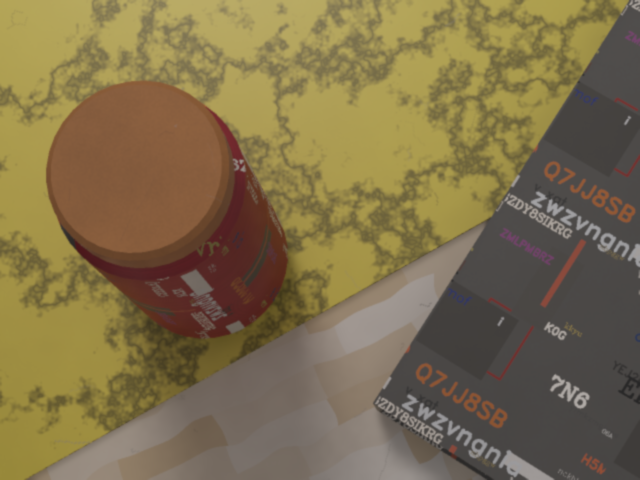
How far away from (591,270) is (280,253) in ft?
0.367

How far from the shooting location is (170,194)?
0.542 m

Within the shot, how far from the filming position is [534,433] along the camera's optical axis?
2.069 feet

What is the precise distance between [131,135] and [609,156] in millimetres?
192

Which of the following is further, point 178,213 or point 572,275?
point 572,275

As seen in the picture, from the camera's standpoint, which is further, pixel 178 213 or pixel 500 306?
pixel 500 306

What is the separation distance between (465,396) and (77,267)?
0.158m

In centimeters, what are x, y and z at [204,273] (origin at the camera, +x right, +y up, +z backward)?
(-3.7, -1.1, -57.0)

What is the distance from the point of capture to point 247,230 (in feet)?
1.895

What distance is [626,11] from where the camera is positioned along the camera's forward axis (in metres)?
0.661

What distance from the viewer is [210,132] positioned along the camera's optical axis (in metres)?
0.545

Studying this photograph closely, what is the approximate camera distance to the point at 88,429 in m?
0.668

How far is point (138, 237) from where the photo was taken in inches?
21.25

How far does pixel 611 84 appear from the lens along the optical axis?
65.5 centimetres

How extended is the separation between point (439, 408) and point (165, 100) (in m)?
0.162

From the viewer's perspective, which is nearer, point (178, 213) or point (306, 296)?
point (178, 213)

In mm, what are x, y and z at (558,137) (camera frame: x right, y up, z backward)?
(87, 37, -653)
